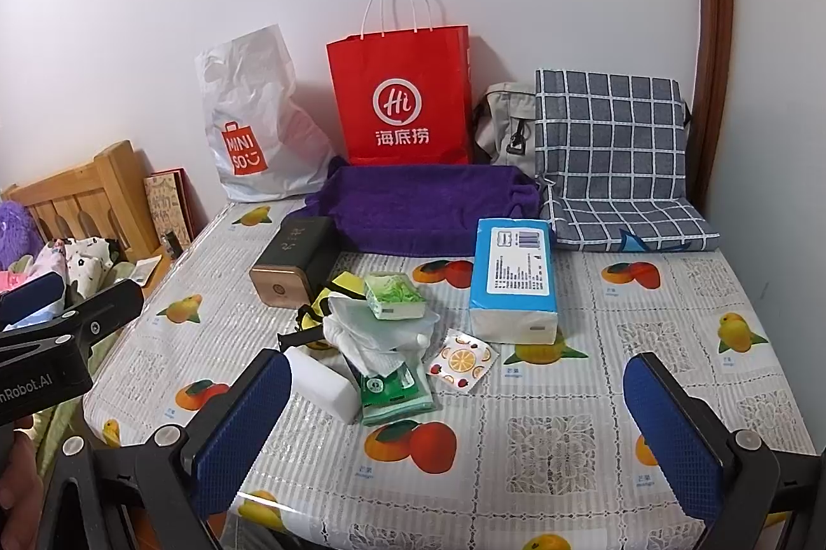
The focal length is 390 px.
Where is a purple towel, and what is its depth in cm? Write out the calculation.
Position in the image: (423, 202)
Edges: (305, 206), (540, 213)
Apparent size = √((540 − 305)² + (213 − 206)²) = 235 px
Physical size ≈ 36.4 cm
Depth = focal length × physical size ÷ apparent size = 390 × 36.4 ÷ 235 = 60.4 cm
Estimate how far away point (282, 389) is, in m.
0.098
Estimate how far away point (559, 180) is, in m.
0.611
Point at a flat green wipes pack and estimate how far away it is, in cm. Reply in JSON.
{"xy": [394, 390], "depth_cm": 34.9}
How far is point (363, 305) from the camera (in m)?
0.417
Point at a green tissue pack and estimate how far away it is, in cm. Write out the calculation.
Position in the image: (394, 295)
Edges: (366, 298), (421, 295)
Apparent size = √((421 − 366)² + (298 − 295)²) = 55 px
Physical size ≈ 6.1 cm
Depth = focal length × physical size ÷ apparent size = 390 × 6.1 ÷ 55 = 43.3 cm
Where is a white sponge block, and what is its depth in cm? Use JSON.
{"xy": [317, 382], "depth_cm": 32.6}
